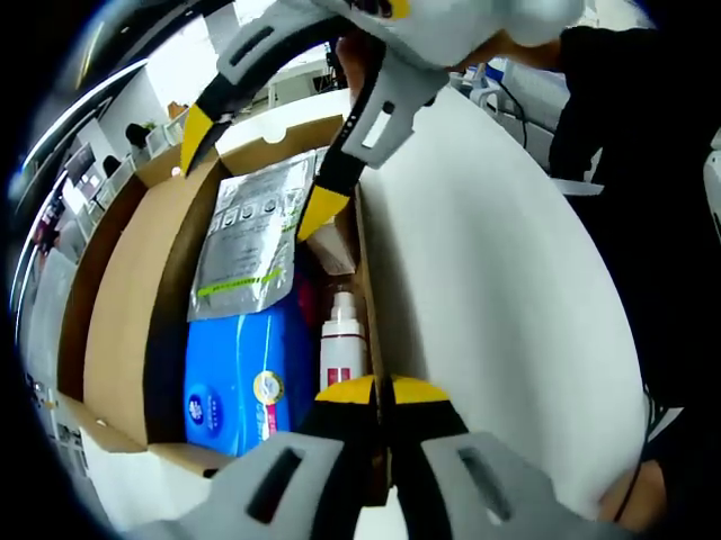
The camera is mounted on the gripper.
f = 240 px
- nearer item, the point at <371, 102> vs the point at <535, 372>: the point at <371, 102>
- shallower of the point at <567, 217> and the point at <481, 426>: the point at <481, 426>
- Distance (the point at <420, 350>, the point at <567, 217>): 0.248 metres
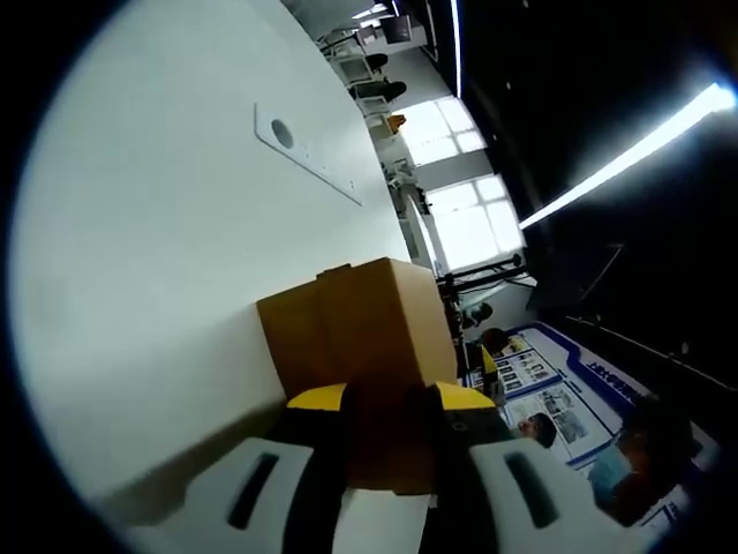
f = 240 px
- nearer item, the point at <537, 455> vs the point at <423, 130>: the point at <537, 455>
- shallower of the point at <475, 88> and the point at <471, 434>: the point at <471, 434>
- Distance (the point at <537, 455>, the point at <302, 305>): 0.124 metres
